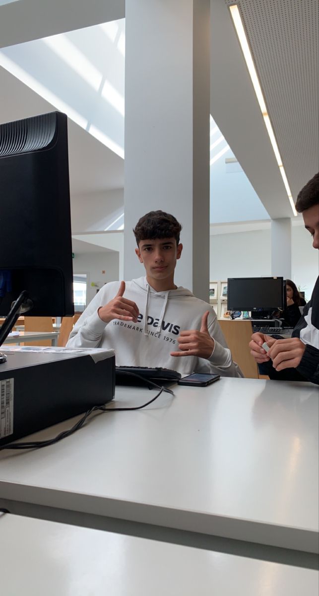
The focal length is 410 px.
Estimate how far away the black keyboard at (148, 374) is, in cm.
101.9
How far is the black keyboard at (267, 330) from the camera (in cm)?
326.8
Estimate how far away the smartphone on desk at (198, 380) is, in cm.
104.8
